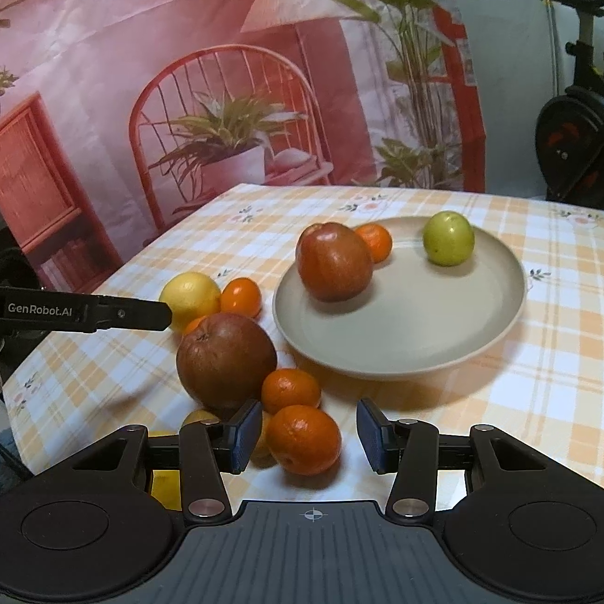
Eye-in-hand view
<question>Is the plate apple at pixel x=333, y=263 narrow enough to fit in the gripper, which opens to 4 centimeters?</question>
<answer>No</answer>
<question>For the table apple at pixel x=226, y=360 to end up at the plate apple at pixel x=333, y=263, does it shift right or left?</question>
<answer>Right</answer>
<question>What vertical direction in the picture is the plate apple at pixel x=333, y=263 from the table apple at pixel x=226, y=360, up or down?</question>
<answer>Up</answer>
